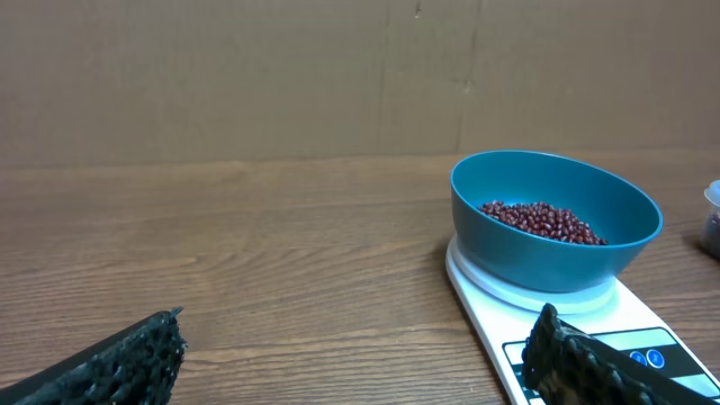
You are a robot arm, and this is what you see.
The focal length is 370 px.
I'm trying to figure out if the brown cardboard wall at [336, 78] or the spot at pixel [348, 327] is closer to the camera. Which?
Answer: The spot at pixel [348, 327]
I'm trying to figure out if the spot at pixel [124, 215] or the spot at pixel [320, 151] is closer to the camera. Which?
Answer: The spot at pixel [124, 215]
I'm trying to figure out if the spot at pixel [232, 146] or the spot at pixel [581, 354] is closer to the camera. Which?
Answer: The spot at pixel [581, 354]
